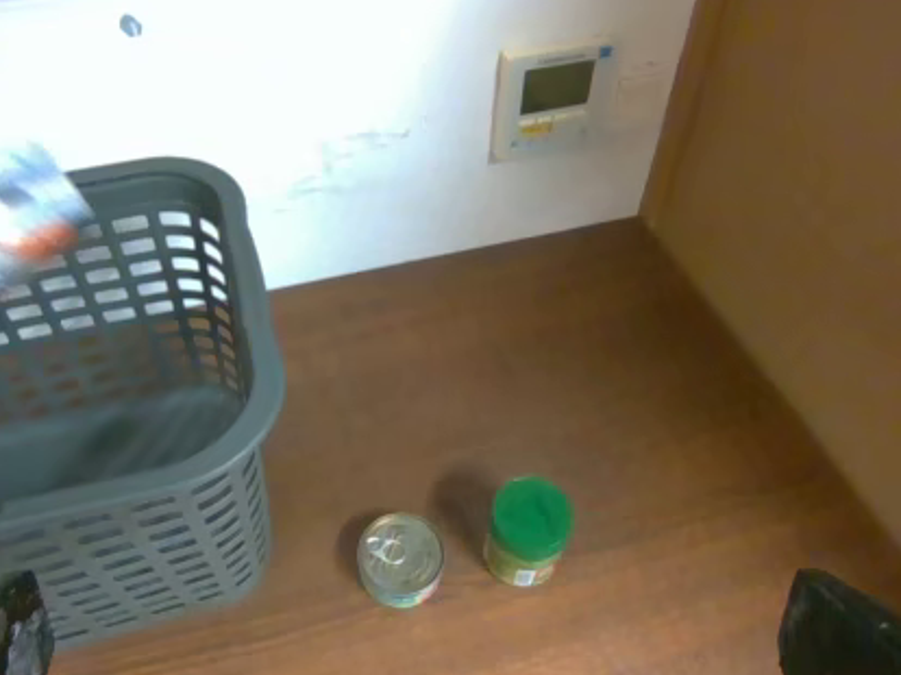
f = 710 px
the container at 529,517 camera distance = 57.5 cm.
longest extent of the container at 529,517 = 9.5 cm.
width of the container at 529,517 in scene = 6.2 cm.
